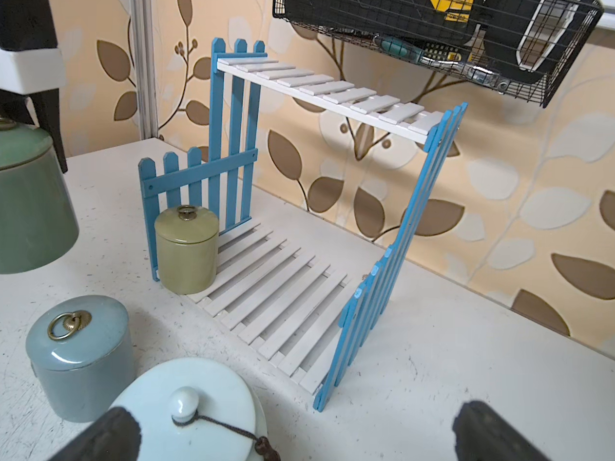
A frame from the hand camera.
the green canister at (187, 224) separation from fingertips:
34.8 centimetres
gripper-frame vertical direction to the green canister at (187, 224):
down
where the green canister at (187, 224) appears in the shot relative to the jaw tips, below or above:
above
